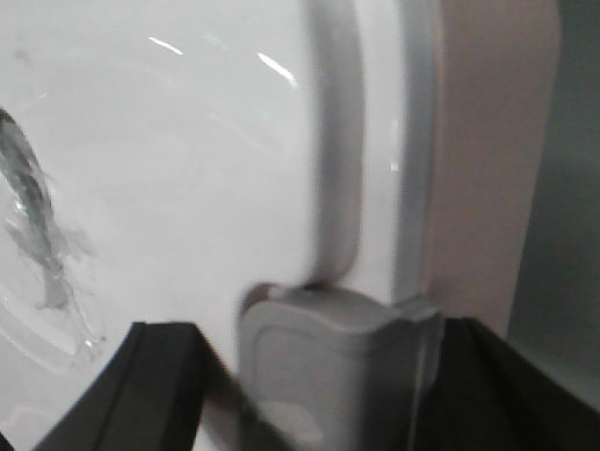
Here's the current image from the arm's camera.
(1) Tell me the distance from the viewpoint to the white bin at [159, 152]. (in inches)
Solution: around 4.1 inches
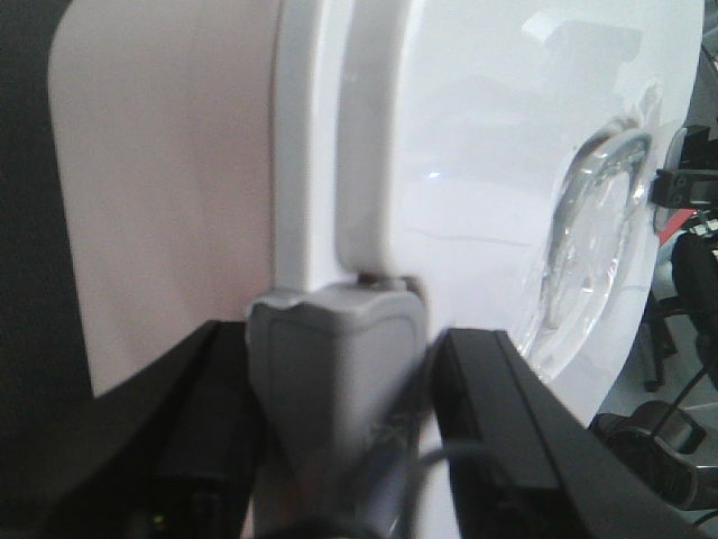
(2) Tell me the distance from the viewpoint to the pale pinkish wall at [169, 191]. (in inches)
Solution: around 4.2 inches
